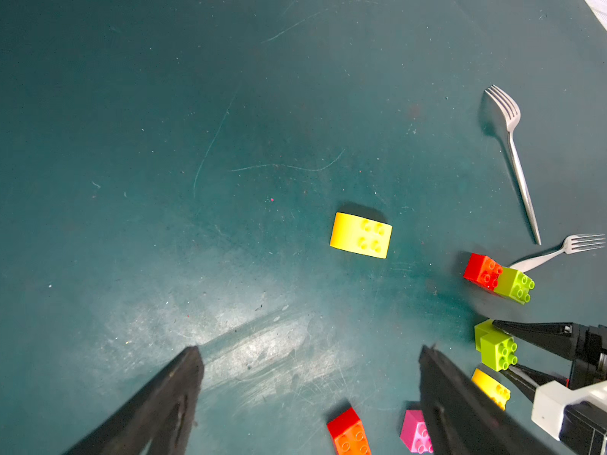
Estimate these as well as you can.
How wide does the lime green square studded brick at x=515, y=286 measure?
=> It's about 38 millimeters across.
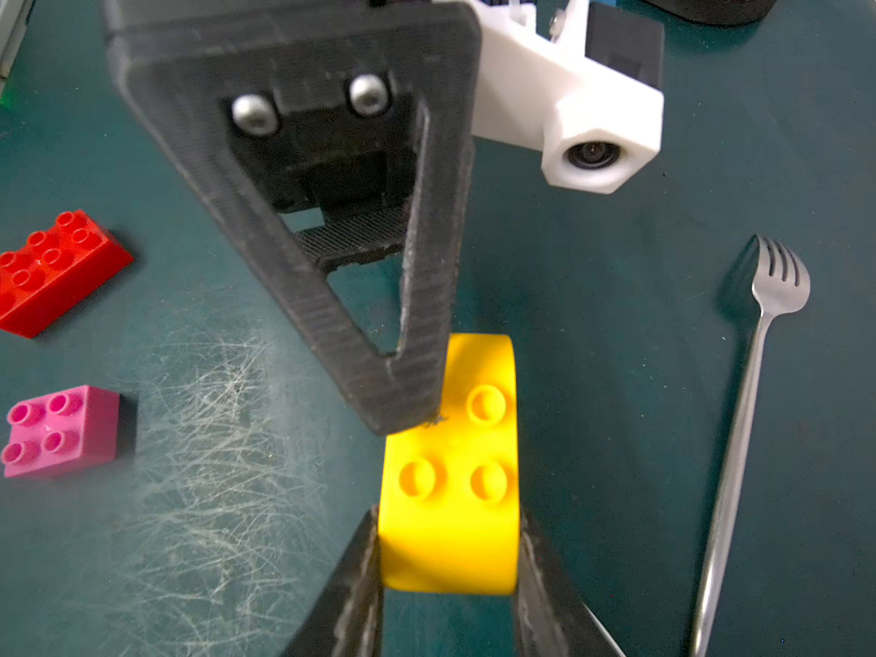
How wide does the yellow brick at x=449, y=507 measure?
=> It's about 32 millimeters across.
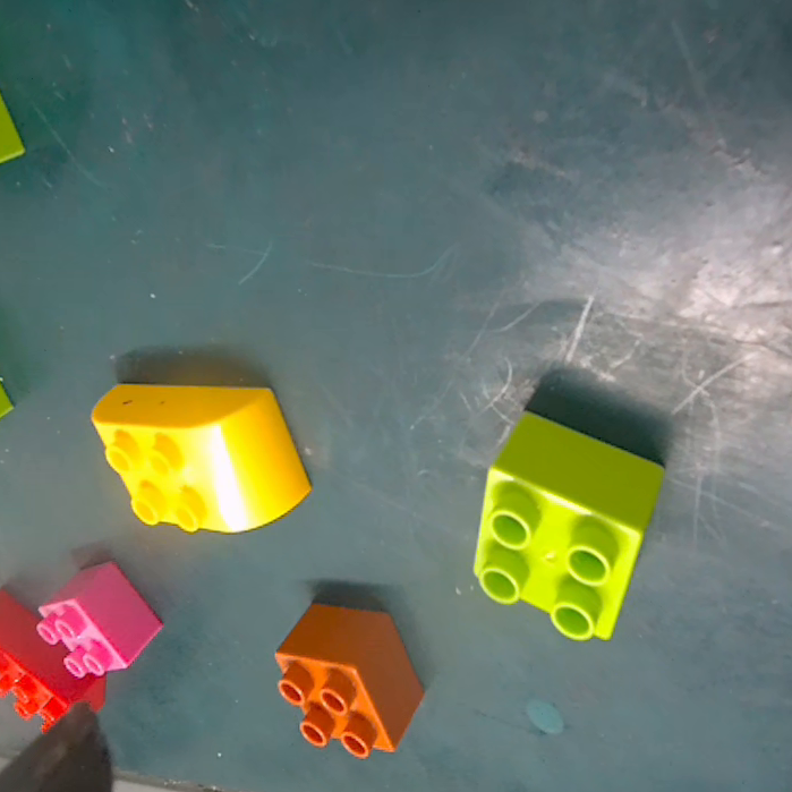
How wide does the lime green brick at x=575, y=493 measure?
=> It's about 30 millimeters across.
